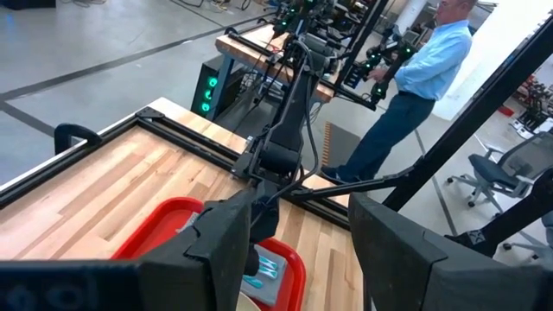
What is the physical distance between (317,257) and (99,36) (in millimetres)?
3350

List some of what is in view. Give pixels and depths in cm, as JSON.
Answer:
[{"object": "table", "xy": [324, 92], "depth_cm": 176.8}]

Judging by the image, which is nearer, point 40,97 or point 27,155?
point 27,155

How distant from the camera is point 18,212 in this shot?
50.1 centimetres

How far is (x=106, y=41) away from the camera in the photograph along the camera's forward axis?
9.581ft

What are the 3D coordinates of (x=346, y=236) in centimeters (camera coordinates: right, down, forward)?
(19.6, 22.5, 80.2)

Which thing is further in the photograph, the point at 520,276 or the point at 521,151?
the point at 521,151

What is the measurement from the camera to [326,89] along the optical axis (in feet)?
5.970

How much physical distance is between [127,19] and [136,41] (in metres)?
0.663

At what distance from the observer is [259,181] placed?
468mm

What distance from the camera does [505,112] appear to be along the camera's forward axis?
482.8 centimetres

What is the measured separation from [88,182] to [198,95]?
72.06 inches

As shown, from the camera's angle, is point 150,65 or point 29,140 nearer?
point 29,140

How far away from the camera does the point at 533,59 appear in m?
0.494

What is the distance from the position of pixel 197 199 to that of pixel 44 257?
287mm

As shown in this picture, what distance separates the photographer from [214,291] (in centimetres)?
6.3

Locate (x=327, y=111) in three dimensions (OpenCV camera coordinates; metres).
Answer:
(0.670, -0.621, 3.796)

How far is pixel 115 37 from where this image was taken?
9.997 ft
